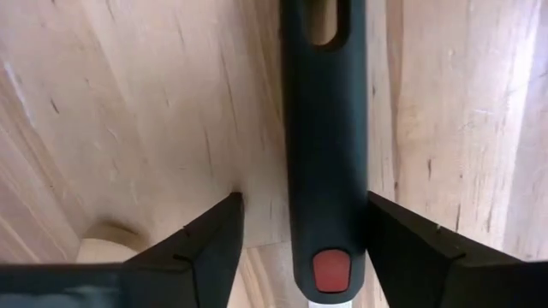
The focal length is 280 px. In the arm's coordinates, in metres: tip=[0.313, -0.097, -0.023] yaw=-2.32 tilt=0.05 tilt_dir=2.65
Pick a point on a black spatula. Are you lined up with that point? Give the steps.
Black spatula: at (324, 171)
Going straight down, the gripper lands at: (306, 202)
Error right in the picture ≈ 0.002 m
Error up in the picture ≈ 0.023 m
Picture right, in the arm's axes = (cos(yaw), sin(yaw)) = (cos(-2.32), sin(-2.32)) = (-0.681, -0.732)
Picture up, in the arm's axes = (-sin(yaw), cos(yaw)) = (0.732, -0.681)
Move = error right × picture right + error up × picture up = 0.002 × (-0.681, -0.732) + 0.023 × (0.732, -0.681) = (0.015, -0.017) m
Goal = tip + move = (0.313, -0.097) + (0.015, -0.017) = (0.328, -0.114) m
Length of the move = √(0.015² + (-0.017)²) = 0.023 m
Lined up (within 0.02 m)? 0.023 ≥ 0.02, so no
